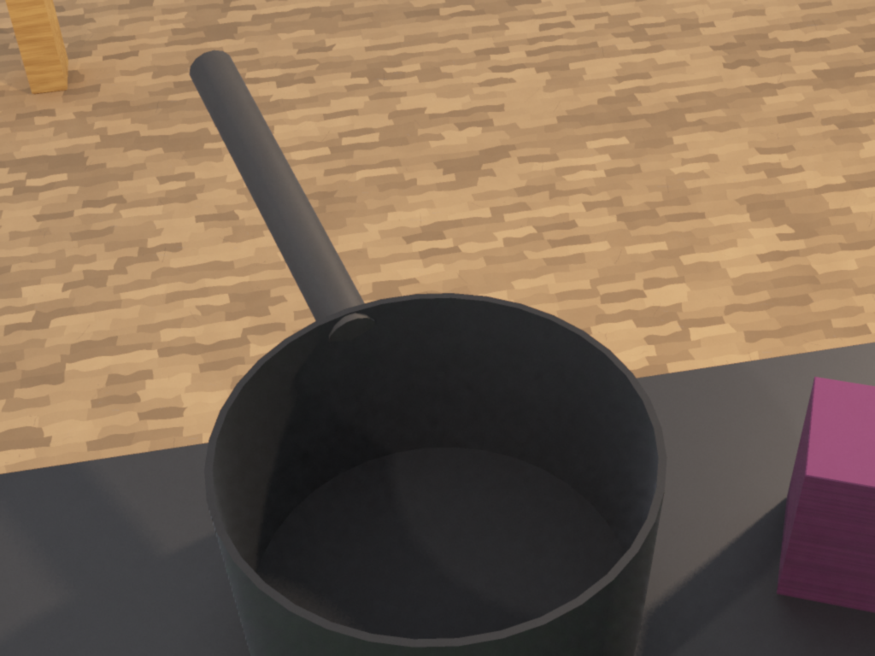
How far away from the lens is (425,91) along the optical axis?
2.26 m

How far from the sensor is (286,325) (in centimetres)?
186.9

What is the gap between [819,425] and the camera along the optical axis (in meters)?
0.53

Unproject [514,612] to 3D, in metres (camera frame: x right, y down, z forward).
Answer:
(0.032, 0.117, 0.561)

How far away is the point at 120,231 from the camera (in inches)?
79.77

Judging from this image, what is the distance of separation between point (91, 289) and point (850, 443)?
61.20 inches

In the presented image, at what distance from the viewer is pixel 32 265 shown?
1.98 metres

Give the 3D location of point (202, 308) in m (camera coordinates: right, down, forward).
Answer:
(-0.326, -0.027, 1.899)

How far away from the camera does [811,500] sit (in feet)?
1.72

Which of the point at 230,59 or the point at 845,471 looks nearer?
the point at 845,471

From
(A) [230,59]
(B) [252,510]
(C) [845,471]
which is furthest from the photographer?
(A) [230,59]

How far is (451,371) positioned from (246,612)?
5.84 inches

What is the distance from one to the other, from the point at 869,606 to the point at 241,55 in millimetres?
1959

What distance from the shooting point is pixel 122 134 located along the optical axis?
220.0cm

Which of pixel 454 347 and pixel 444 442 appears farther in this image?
pixel 444 442

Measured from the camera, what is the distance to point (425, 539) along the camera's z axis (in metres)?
0.59

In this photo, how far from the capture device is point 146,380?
5.916 feet

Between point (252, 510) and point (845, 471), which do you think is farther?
point (252, 510)

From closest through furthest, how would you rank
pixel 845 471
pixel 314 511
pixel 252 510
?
pixel 845 471 → pixel 252 510 → pixel 314 511

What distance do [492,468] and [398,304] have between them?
0.322 feet

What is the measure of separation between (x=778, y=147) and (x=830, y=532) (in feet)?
5.48

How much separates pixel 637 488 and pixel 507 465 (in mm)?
88

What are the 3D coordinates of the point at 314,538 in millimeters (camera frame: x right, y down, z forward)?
(-53, 91, 591)
